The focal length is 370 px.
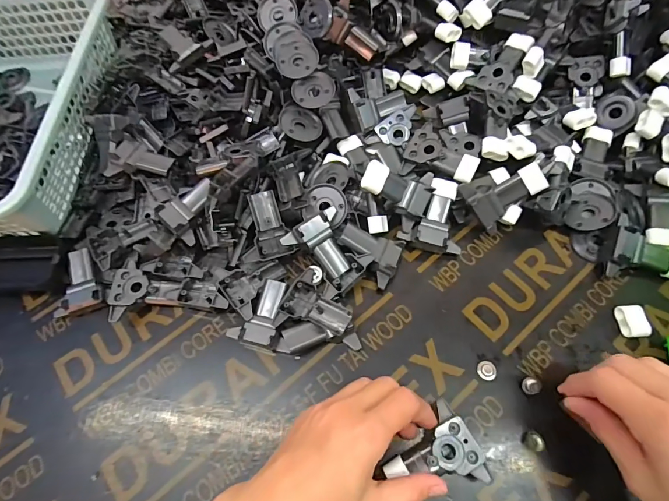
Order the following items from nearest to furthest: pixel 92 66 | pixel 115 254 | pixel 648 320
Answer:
pixel 648 320, pixel 115 254, pixel 92 66

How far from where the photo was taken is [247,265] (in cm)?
34.5

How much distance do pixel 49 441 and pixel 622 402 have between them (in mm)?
404

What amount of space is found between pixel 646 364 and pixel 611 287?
0.110 metres

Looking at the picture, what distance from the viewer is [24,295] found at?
1.156ft

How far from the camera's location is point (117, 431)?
0.969 ft

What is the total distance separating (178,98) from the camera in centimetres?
40.3

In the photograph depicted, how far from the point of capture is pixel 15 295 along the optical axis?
35.5 cm

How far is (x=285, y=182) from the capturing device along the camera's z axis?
1.149 feet

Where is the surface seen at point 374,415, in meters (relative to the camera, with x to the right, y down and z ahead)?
(0.025, 0.103, 0.235)

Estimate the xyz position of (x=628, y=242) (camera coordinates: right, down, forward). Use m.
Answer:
(0.252, -0.007, 0.322)

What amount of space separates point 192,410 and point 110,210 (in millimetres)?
219

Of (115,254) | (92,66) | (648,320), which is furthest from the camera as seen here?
(92,66)

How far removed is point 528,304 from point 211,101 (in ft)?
1.230

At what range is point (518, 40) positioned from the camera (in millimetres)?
374

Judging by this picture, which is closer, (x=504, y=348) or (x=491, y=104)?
(x=504, y=348)

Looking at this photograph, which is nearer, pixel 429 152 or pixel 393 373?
pixel 393 373

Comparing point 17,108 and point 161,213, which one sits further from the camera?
point 17,108

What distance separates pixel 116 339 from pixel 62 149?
19.5 centimetres

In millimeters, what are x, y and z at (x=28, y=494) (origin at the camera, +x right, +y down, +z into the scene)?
(-229, 183, 281)

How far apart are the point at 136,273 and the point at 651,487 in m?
0.389

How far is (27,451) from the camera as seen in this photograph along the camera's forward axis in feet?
0.960

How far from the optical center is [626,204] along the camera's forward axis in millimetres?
354
